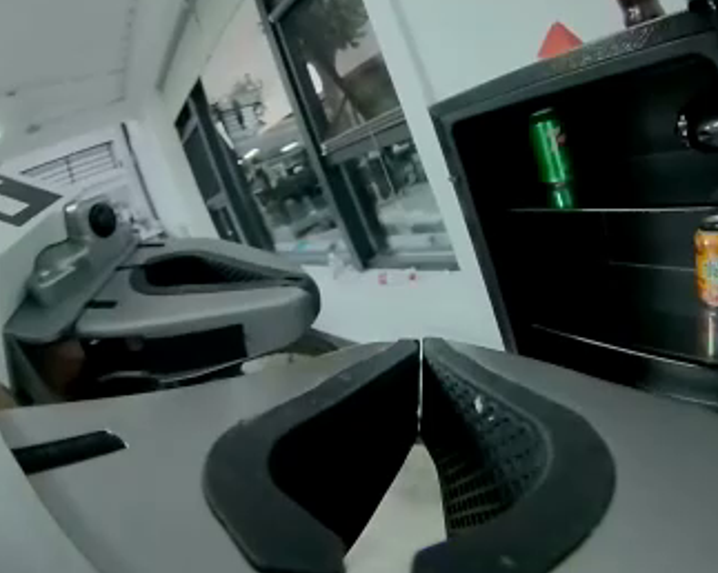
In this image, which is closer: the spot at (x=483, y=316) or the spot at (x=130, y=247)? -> Looks like the spot at (x=130, y=247).
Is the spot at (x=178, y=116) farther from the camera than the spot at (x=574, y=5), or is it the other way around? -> The spot at (x=178, y=116) is more distant.
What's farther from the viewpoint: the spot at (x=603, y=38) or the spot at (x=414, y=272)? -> The spot at (x=414, y=272) is deeper.
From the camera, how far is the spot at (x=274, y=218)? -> Around 2750 mm.
